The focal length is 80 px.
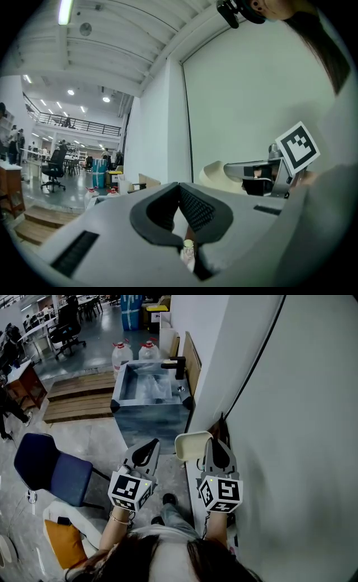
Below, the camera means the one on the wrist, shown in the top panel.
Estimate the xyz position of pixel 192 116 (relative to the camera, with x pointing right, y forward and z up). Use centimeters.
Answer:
(13.1, 76.9, 23.5)

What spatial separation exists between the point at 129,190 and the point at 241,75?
2.21m

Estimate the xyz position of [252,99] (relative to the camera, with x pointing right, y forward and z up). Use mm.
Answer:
(476, 401, 271)

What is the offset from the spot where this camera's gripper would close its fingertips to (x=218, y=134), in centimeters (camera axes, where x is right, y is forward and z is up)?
(27.2, 45.2, 10.7)

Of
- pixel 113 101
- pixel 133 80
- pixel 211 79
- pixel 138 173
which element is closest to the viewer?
pixel 211 79

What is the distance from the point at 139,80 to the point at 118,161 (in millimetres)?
4098

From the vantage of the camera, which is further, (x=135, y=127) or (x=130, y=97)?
(x=130, y=97)

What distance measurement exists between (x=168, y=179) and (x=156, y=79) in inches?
60.68

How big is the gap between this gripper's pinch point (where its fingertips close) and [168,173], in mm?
485

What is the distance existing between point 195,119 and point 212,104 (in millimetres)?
192

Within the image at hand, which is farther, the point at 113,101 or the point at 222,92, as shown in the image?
the point at 113,101

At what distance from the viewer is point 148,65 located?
4.198ft

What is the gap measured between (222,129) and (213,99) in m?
0.27

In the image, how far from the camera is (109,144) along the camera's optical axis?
519.2 centimetres

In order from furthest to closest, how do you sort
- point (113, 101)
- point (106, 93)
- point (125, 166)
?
point (113, 101)
point (106, 93)
point (125, 166)

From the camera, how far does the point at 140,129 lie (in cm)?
132.1

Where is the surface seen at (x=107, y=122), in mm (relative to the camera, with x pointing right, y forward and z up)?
(-5263, 5068, 1431)

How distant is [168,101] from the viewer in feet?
2.30

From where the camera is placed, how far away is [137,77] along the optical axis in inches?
58.54

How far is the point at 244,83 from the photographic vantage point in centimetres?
44.1

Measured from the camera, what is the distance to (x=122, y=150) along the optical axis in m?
4.84

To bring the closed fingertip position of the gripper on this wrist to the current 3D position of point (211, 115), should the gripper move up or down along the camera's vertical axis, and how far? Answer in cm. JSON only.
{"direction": "up", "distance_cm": 26.4}

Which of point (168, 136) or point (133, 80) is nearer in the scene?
point (168, 136)

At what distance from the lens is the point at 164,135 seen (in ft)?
2.12

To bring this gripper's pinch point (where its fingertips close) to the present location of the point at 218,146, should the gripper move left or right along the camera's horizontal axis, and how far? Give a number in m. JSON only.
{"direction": "right", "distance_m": 0.269}

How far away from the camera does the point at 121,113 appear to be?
18.210ft

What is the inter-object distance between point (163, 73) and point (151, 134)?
3.213 feet
